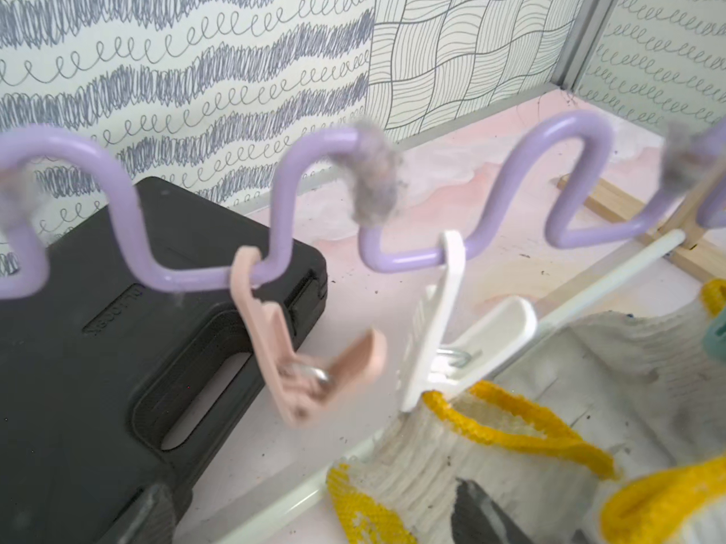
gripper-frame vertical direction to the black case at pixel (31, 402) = down
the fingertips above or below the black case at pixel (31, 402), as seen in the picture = below
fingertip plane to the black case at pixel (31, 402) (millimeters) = 97
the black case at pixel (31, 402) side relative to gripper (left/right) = left
